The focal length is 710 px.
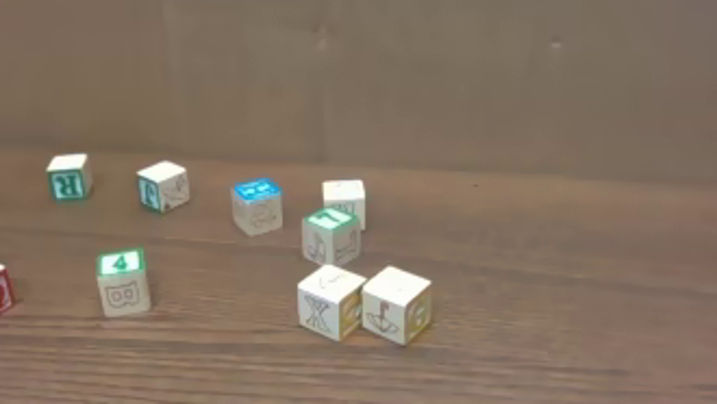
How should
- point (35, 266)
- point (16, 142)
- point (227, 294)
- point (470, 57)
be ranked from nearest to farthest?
point (227, 294) < point (35, 266) < point (470, 57) < point (16, 142)

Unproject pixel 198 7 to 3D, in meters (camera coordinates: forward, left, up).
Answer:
(0.613, 0.142, 0.173)

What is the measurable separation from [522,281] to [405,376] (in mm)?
123

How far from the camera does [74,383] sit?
0.377 meters

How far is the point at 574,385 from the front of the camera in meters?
0.376

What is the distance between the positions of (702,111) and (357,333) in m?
0.339

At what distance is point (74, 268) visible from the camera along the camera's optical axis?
486 mm

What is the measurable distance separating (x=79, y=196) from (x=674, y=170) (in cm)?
49.3

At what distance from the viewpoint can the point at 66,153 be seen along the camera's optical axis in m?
0.694

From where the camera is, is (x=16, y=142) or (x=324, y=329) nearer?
(x=324, y=329)

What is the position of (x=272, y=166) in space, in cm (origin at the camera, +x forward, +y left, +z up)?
(64.5, 8.0, 3.3)

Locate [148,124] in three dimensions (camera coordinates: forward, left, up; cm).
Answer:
(67.6, 20.6, 7.6)

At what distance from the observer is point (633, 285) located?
0.460 meters

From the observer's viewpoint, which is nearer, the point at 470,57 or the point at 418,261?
the point at 418,261

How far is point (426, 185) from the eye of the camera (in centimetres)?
60.0

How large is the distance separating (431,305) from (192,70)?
0.336m

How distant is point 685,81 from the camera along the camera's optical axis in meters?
0.559

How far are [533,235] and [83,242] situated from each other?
33.3 cm

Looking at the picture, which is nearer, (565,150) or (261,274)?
(261,274)

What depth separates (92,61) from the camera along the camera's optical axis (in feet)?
2.171

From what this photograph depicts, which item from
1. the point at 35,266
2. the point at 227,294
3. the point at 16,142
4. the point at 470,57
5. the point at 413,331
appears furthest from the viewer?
the point at 16,142

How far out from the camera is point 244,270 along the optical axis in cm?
48.0

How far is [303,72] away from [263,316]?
0.261 metres
